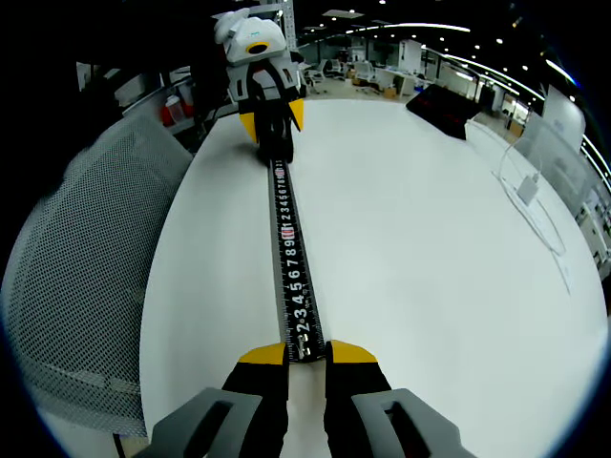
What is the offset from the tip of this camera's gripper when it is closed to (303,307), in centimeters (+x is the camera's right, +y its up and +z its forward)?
(-0.7, 1.7, 0.9)

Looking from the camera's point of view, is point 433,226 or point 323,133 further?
point 323,133

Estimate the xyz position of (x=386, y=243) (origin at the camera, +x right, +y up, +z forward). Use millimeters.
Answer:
(72, -1, 176)

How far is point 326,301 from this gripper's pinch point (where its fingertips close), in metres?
0.029

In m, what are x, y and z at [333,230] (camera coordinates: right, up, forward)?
(0.025, 0.011, 0.188)

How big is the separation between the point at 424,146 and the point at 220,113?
1025 mm

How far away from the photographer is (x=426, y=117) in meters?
0.404

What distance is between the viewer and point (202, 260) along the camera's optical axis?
17.3 centimetres

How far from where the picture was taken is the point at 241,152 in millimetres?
301

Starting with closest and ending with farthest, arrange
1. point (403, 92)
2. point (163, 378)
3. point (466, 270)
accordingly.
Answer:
1. point (163, 378)
2. point (466, 270)
3. point (403, 92)

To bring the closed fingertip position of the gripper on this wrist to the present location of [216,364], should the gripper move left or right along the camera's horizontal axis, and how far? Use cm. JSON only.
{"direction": "left", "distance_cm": 7.0}

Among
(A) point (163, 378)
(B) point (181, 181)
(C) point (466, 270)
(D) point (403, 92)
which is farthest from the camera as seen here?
(D) point (403, 92)

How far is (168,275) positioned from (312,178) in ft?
0.640

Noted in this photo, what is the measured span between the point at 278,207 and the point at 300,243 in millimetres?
50

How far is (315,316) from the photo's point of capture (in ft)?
0.427

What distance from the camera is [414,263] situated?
161 millimetres

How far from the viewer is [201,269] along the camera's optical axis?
0.550 ft

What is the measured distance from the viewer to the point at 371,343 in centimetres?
12.5

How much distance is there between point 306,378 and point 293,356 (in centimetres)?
2.2

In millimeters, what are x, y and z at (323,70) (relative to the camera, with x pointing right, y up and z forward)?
(356, 3825, 3254)

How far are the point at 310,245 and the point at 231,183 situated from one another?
0.146 m

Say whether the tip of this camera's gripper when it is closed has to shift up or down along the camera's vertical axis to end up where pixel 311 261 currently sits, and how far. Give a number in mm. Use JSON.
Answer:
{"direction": "up", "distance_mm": 46}

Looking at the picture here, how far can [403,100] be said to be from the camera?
284.3cm

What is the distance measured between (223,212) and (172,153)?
0.716 ft

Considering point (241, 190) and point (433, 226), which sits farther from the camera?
point (241, 190)

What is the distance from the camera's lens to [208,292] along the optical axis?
154 mm
